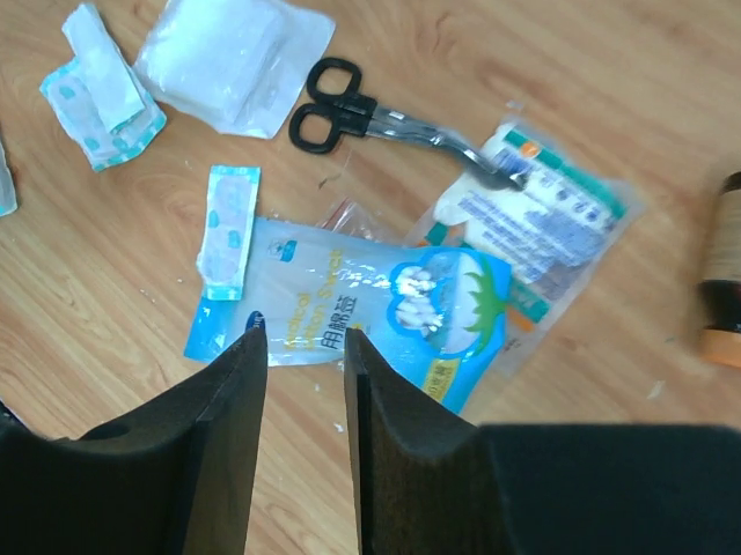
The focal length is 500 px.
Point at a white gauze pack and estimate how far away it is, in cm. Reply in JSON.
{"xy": [232, 51], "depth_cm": 30.9}
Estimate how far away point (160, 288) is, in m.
0.316
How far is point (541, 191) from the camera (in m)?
0.276
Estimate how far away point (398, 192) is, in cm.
30.1
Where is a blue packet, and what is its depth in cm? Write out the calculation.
Pixel: (330, 282)
Edges: (245, 287), (503, 338)
Span in the image = √((503 − 245)² + (338 − 287)²) = 263 px
Real span ≈ 14.3 cm
Distance = focal length × real span / span in the image = 500 × 14.3 / 263 = 27.2 cm
